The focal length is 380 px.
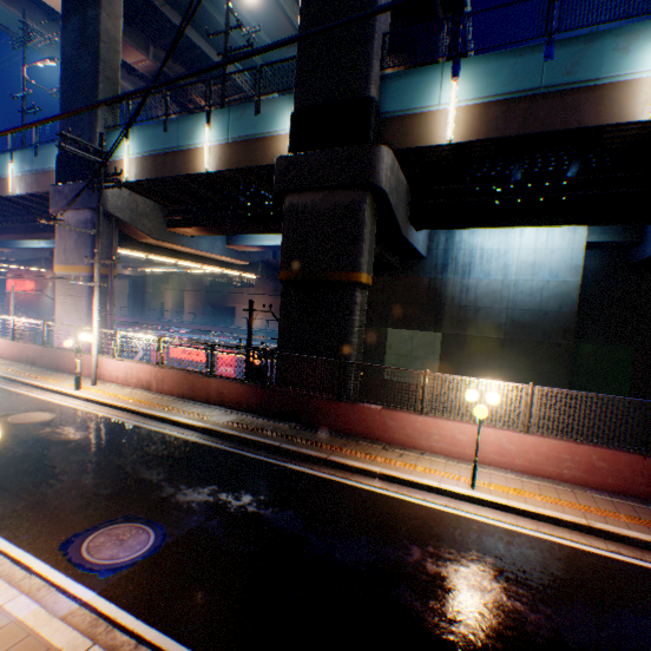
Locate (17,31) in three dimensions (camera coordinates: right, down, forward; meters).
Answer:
(-23.33, -22.17, 28.12)

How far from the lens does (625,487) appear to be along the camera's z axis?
877 centimetres

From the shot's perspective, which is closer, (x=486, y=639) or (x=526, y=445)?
(x=486, y=639)

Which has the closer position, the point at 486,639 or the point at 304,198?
the point at 486,639

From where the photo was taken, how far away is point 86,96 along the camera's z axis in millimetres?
18416

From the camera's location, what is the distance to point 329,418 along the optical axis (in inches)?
457

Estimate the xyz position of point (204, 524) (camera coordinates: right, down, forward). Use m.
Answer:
(-2.16, 3.54, 6.51)

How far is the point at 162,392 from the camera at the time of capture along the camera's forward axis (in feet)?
47.2

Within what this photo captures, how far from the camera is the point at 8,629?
3864 mm

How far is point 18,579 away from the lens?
15.8 ft

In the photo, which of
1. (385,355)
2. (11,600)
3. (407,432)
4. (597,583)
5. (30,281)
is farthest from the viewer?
(30,281)

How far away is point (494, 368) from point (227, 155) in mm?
16541

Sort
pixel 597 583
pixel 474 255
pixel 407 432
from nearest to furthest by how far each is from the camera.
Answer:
1. pixel 597 583
2. pixel 407 432
3. pixel 474 255

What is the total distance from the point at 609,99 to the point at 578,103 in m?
0.70

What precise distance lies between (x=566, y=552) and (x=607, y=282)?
702 inches

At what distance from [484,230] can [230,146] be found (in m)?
13.2

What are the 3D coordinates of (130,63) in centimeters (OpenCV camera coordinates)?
(-1629, -2176, 3133)

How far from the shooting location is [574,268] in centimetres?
1872

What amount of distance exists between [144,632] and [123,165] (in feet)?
65.3

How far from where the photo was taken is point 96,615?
14.4ft

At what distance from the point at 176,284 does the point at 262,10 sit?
53649 mm

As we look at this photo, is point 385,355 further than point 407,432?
Yes

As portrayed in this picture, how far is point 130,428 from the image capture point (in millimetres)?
10943
